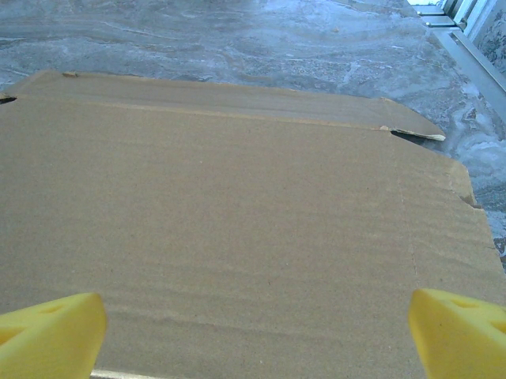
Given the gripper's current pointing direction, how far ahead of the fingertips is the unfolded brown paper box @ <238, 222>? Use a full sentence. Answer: The forward offset of the unfolded brown paper box @ <238, 222> from the gripper's fingertips along the tool axis is 3.3 in.
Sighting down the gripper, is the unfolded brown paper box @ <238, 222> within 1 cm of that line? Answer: No
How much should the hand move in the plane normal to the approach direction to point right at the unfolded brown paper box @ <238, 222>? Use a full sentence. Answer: To line the gripper up with the unfolded brown paper box @ <238, 222> in its own frame, it should move 0.4 in left and 0.8 in down.
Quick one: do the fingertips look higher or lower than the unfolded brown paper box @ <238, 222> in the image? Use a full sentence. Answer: In the image, the fingertips appear lower than the unfolded brown paper box @ <238, 222>.
